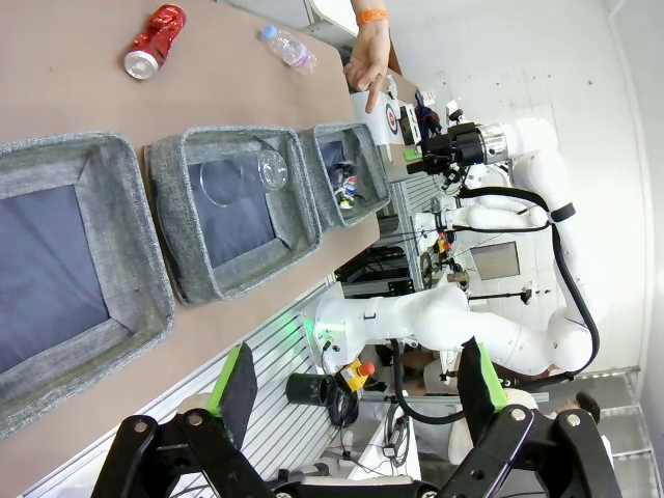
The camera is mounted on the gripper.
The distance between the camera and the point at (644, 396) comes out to 262.4 cm.
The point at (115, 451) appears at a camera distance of 8.5 cm.
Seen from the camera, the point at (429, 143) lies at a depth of 74.3 cm.
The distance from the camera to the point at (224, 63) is 59.4 cm.
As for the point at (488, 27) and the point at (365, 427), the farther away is the point at (488, 27).
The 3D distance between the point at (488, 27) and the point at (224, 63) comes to 322.7 cm.
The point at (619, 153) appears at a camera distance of 254.1 cm.
